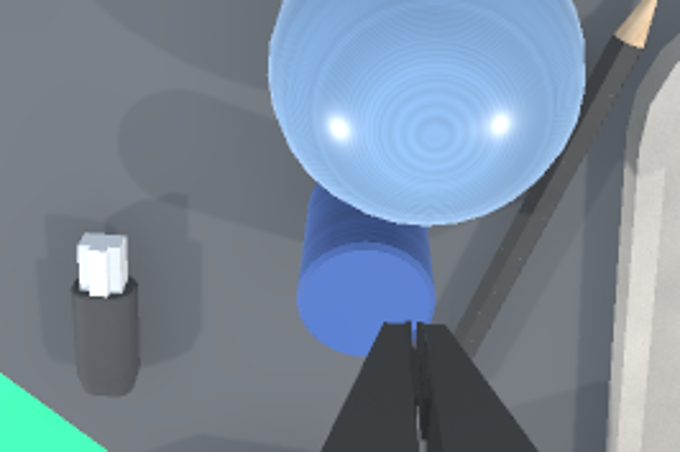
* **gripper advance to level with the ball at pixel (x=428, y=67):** 3.3 cm
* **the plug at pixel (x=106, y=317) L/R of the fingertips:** left
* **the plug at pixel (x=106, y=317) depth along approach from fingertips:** 8.7 cm
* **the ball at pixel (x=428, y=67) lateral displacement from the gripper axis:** right by 0.3 cm
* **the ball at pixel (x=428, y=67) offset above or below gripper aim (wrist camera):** up by 3.3 cm
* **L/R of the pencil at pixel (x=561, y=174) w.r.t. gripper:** right
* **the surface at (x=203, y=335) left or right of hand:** left
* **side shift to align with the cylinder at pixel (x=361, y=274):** left by 0.8 cm
